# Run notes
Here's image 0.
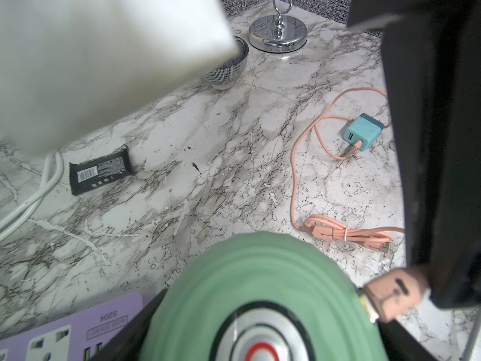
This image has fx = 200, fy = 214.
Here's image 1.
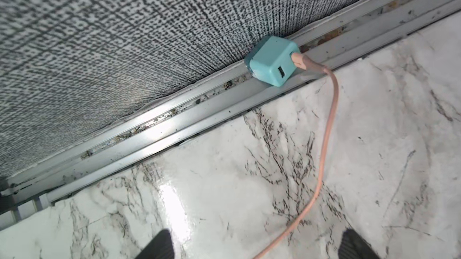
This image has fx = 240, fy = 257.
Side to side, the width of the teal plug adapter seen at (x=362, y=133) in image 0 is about 5 cm.
